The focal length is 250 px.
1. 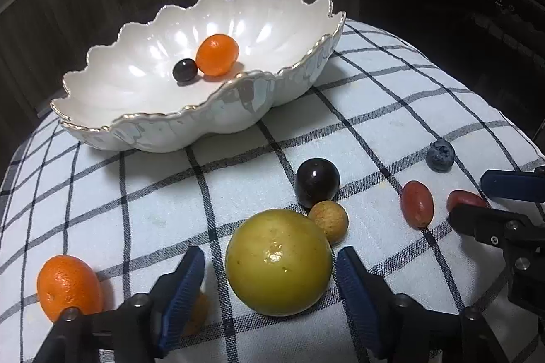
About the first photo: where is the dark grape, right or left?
Left

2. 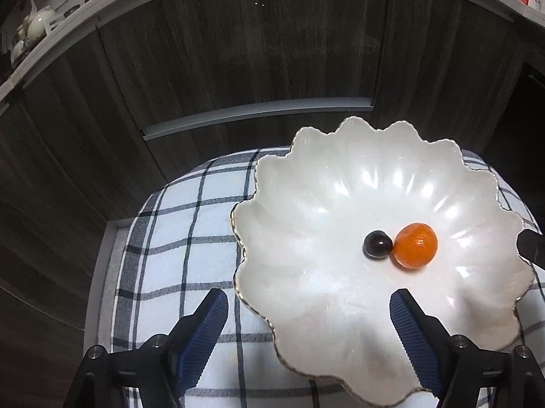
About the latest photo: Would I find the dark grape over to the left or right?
Right

